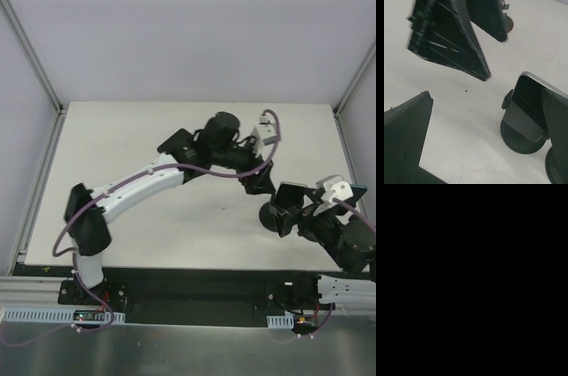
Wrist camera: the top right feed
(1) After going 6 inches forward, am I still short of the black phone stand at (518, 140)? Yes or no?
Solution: No.
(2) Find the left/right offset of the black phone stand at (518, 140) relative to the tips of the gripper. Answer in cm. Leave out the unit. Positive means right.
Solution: 7.2
